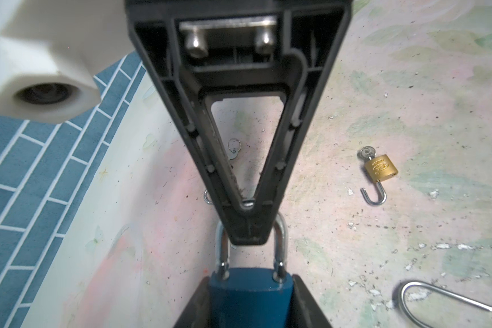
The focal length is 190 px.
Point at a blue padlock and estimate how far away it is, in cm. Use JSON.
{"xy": [250, 293], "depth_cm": 7.9}
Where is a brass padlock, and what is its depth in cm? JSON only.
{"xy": [381, 169], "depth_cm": 18.0}
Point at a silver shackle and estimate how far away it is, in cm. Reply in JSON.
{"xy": [222, 245], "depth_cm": 9.0}
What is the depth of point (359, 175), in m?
0.195
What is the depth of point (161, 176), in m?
0.335
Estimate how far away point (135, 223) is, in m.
0.317
